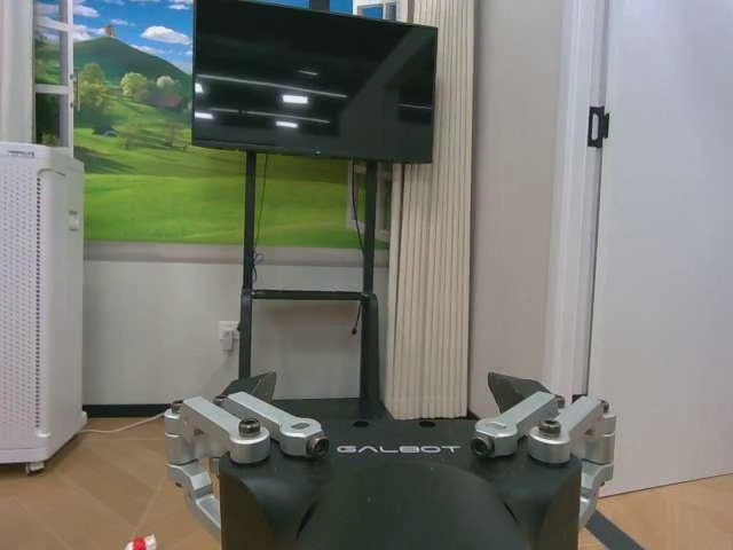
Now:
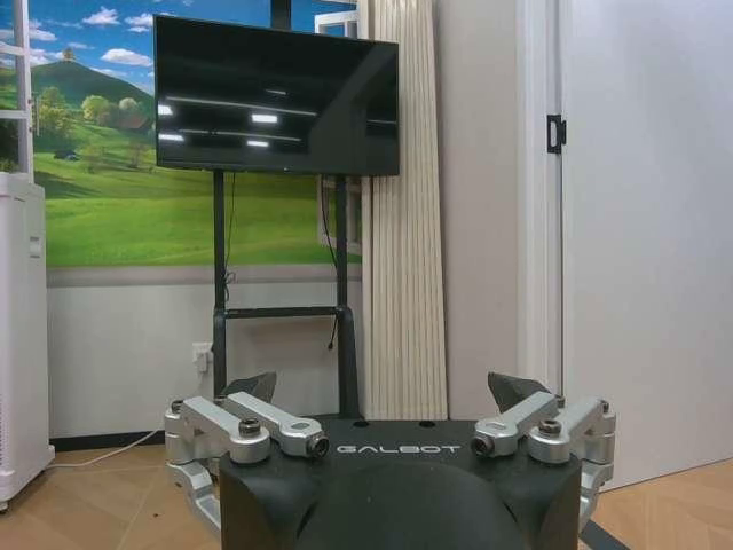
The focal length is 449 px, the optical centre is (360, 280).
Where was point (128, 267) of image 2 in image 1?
[160, 244]
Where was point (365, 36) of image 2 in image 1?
[404, 19]
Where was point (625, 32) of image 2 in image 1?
[680, 19]
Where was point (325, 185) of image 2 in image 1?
[357, 170]
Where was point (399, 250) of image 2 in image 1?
[427, 238]
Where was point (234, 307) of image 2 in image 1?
[261, 288]
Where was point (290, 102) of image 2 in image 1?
[321, 84]
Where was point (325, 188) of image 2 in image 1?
[356, 173]
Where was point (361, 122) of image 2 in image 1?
[393, 106]
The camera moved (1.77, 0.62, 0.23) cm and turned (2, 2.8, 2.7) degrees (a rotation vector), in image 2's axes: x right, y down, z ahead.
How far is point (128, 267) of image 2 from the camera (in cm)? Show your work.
Same point in image 1: (160, 244)
Lens distortion: small
Without the rotation = (160, 244) rotated by (-2, -2.8, -2.7) degrees = (132, 269)
Parallax in x = 132 − 128 = 4 px, too small to triangulate
Depth by eye ≈ 187.5 cm
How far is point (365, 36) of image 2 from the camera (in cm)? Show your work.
Same point in image 1: (404, 19)
Lens distortion: small
Without the rotation = (404, 19) rotated by (-2, -2.8, -2.7) degrees = (370, 39)
Parallax in x = 370 − 365 = 5 px, too small to triangulate
Depth by eye ≈ 192.2 cm
